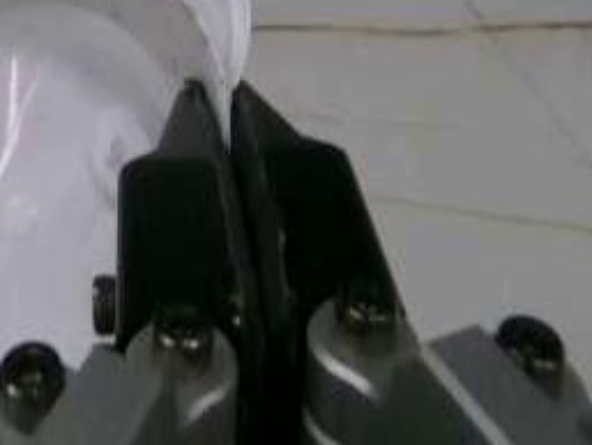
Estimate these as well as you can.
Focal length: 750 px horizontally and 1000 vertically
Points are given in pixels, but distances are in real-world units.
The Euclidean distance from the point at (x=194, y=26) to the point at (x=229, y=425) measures 77 millimeters.
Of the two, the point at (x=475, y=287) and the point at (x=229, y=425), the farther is the point at (x=475, y=287).
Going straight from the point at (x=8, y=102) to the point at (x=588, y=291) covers 271 millimeters.
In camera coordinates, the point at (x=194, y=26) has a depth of 150 millimeters.
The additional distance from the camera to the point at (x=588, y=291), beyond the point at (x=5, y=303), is 194 millimeters.
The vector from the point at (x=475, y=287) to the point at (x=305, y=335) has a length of 269 millimeters.
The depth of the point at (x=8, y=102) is 163 millimeters.
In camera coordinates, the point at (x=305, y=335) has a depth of 97 millimeters.
